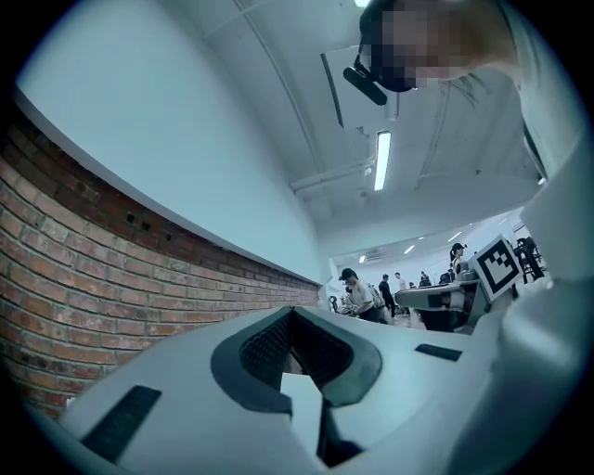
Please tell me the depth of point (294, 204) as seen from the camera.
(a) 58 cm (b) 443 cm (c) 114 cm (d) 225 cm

d

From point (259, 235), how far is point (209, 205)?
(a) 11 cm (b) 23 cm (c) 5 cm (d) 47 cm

d

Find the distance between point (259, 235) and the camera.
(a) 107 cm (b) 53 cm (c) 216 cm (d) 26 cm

a

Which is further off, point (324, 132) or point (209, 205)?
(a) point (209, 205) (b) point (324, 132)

b

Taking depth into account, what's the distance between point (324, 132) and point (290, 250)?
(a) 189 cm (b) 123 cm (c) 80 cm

a

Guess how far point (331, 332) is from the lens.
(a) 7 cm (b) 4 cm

a

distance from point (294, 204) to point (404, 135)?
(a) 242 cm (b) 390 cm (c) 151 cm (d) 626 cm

a

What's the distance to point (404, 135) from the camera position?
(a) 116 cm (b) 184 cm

b

